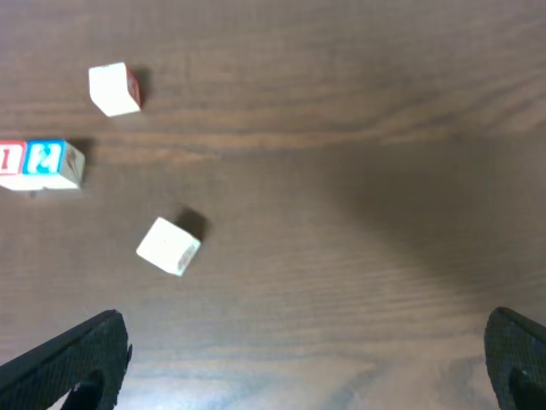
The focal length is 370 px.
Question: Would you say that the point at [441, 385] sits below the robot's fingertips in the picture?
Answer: Yes.

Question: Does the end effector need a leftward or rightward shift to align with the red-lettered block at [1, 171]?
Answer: For the red-lettered block at [1, 171], it's left.

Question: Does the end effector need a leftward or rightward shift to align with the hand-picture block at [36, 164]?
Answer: For the hand-picture block at [36, 164], it's left.

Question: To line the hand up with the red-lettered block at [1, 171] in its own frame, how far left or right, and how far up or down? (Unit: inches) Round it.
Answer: Move the gripper 9in left and 1in down.

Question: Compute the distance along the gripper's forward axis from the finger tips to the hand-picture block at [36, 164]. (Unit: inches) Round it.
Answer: About 8in along the axis.

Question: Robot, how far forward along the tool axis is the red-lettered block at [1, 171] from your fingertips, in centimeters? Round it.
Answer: Roughly 19cm.

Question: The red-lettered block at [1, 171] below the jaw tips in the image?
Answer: No.

